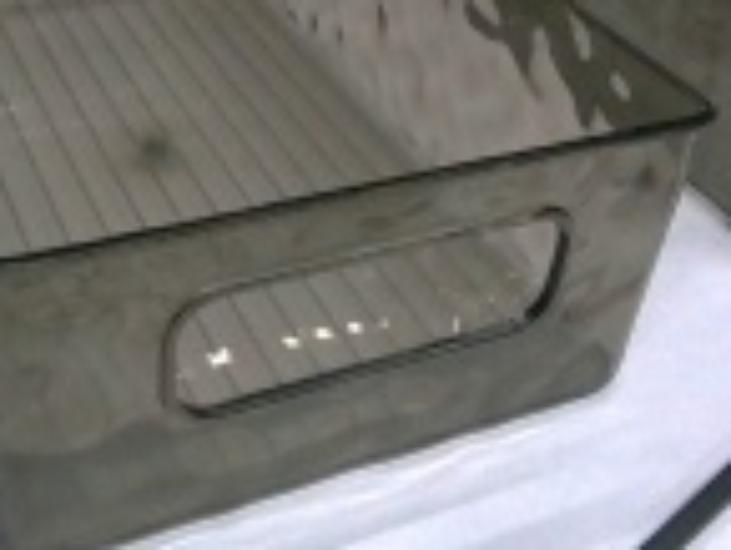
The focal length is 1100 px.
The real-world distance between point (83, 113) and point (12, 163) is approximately 33mm.
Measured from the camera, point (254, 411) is 209mm away.
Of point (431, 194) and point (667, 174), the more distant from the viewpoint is point (667, 174).
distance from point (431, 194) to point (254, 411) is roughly 54mm
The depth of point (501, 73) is 287mm.
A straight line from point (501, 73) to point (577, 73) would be 31mm long.
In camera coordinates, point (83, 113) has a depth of 332mm.
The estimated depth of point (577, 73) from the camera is 261mm.
